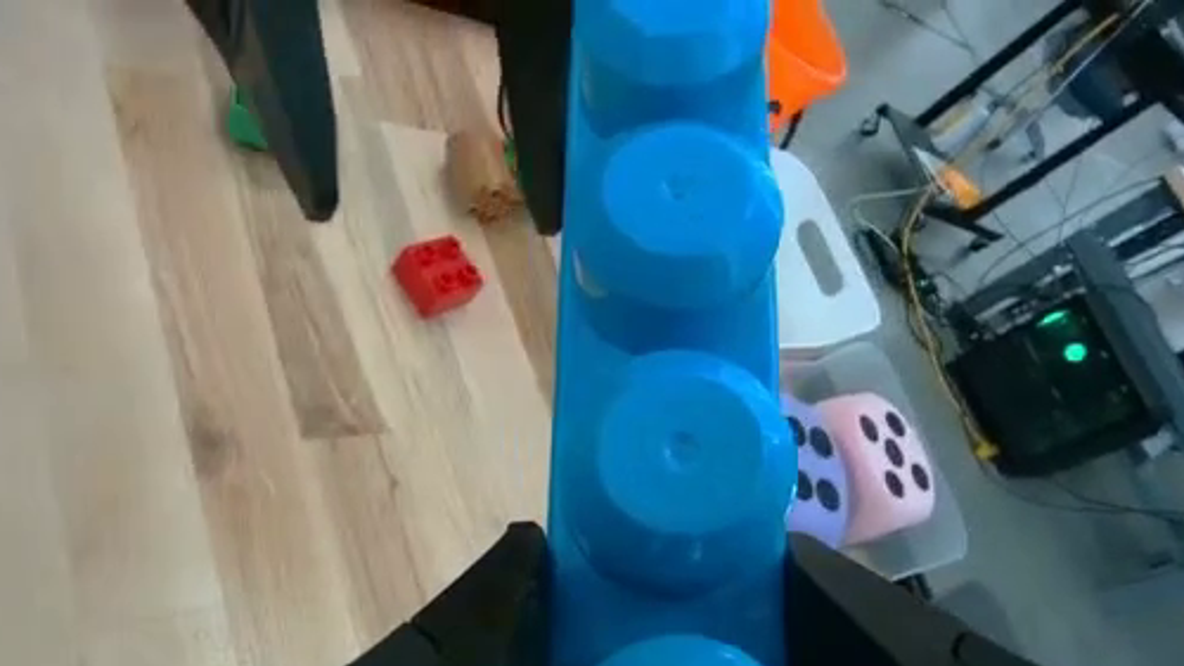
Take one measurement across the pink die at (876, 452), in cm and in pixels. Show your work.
Physical size ≈ 7.9 cm
Edges: (863, 393), (895, 530)
Size in the image = sqrt((895 - 863)^2 + (530 - 393)^2) = 141 px
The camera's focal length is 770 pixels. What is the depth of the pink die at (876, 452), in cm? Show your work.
Distance = focal length * physical size / size in the image = 770 * 7.9 / 141 = 43.1 cm
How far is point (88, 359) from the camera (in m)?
0.29
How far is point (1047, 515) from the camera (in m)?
2.81
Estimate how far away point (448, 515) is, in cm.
34.9
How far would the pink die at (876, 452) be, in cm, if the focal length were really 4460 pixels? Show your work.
Distance = focal length * physical size / size in the image = 4460 * 7.9 / 141 = 249.9 cm
